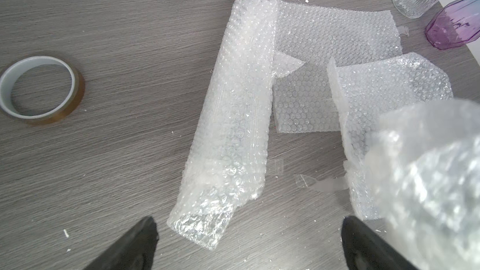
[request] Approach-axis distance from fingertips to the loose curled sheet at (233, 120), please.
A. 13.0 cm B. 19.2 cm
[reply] A
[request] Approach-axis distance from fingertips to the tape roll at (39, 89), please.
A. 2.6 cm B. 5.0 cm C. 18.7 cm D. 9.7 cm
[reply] C
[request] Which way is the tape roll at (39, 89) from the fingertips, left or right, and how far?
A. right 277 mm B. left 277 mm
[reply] B
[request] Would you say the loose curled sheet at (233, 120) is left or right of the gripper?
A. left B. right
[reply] A
